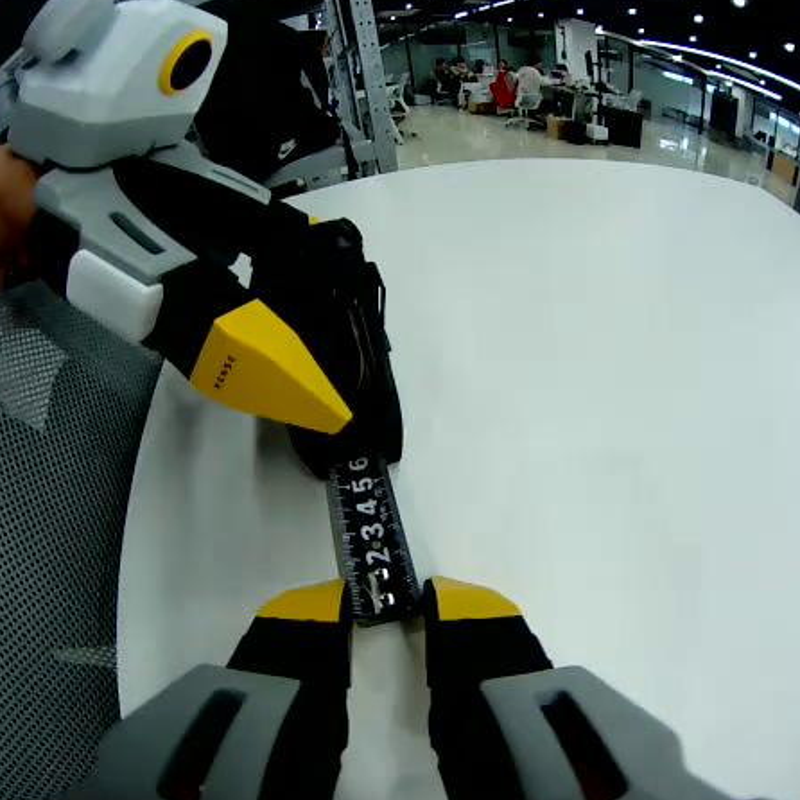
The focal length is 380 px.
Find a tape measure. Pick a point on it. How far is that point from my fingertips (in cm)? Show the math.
Where the fingertips would meet: at (402, 575), depth ≈ 12.5 cm
Tape measure: at (375, 564), depth ≈ 11.9 cm
Forward = object depth − fingertip depth = 11.9 − 12.5 = -0.6 cm
Right of the fingertips ≈ -0.9 cm
Down from the fingertips ≈ -0.8 cm
Straight-line distance = √(forward² + right² + down²) = √((-0.6)² + (-0.9)² + (-0.8)²) = 1.3 cm
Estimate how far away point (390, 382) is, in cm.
13.7
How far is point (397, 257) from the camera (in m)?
0.275
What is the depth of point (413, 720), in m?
0.093
